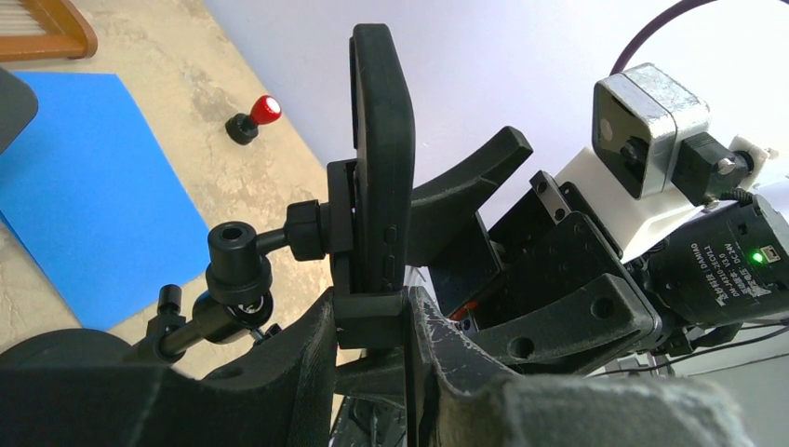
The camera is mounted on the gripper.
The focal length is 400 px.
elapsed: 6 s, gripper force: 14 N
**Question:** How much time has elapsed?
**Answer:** 6 seconds have elapsed.

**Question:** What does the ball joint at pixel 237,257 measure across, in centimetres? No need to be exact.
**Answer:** 3 centimeters.

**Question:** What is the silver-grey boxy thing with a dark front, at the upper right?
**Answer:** It looks like a small camera mounted on a robot arm.

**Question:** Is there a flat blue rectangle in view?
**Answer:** Yes, a flat blue rectangle lies on the left side.

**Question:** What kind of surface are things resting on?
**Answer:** They are resting on a beige, mottled surface.

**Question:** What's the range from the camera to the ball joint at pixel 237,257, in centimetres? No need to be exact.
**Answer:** 16 centimeters.

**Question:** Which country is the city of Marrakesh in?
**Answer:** Morocco

